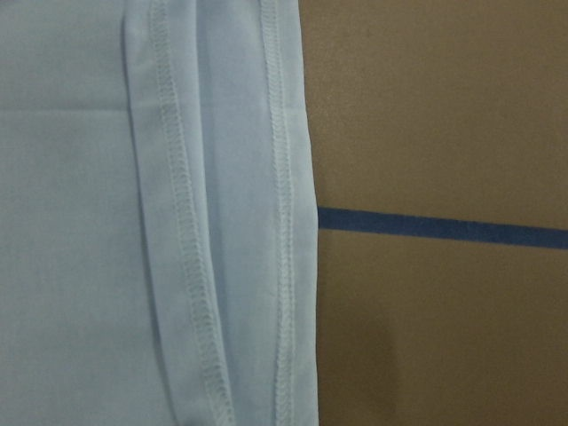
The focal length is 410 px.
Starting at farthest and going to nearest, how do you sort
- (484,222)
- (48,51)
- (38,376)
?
(484,222), (48,51), (38,376)

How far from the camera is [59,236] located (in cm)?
16.0

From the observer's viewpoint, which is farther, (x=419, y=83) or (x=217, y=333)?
(x=419, y=83)

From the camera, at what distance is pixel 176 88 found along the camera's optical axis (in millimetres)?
183

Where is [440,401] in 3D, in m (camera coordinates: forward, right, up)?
(0.178, 0.067, -0.082)

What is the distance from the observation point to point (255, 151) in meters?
0.183

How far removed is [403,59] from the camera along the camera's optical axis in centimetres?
21.4

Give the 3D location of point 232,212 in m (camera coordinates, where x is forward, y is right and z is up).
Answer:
(0.175, -0.022, 0.000)

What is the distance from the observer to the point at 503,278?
19.7 centimetres

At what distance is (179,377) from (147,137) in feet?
0.324

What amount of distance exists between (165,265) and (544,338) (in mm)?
178

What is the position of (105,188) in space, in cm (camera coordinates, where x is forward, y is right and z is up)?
(16.7, -7.3, 0.9)

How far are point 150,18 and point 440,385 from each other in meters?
0.210

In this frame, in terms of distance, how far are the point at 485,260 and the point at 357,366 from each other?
81 millimetres

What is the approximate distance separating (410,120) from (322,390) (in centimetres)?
13.4

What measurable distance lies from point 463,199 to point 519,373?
0.275 ft

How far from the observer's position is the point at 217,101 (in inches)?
7.33

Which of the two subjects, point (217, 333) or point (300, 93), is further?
point (300, 93)

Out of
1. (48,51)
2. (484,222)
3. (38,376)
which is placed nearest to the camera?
(38,376)

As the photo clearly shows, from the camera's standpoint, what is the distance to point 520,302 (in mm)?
196

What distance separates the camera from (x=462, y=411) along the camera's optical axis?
179 millimetres

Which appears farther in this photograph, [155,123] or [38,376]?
[155,123]

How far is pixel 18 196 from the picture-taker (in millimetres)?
160
